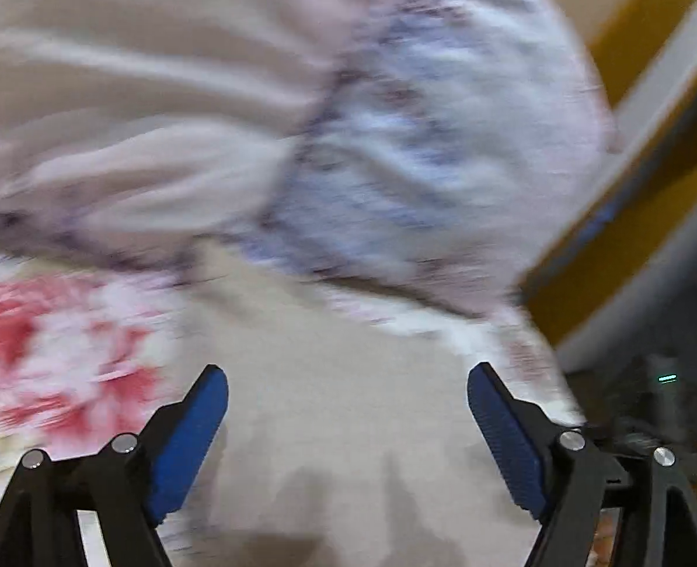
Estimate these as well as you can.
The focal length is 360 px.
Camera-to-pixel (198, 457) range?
8.2 centimeters
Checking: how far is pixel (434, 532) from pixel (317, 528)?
9.8 centimeters
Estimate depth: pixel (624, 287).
136.6 centimeters
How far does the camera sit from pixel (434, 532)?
21.2 centimeters
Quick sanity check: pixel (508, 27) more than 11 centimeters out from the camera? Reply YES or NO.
YES
